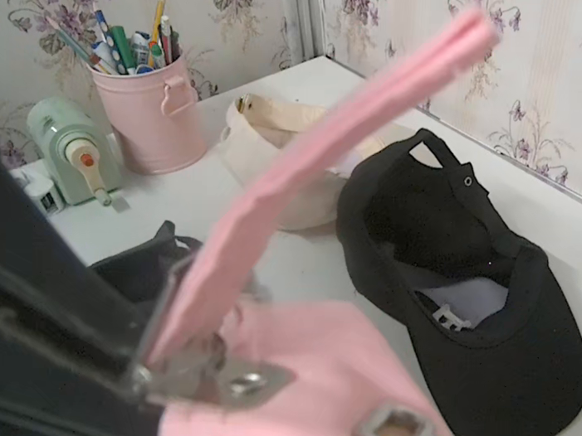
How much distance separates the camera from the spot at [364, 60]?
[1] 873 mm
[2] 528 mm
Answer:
1
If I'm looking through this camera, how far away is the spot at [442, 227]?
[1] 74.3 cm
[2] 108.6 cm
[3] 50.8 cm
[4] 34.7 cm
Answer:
3
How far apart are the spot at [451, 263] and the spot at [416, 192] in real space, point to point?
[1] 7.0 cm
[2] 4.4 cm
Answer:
1
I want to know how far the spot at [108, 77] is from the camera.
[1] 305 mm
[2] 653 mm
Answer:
2
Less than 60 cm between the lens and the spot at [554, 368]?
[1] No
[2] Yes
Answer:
2
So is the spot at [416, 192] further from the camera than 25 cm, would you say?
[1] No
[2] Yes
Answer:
2
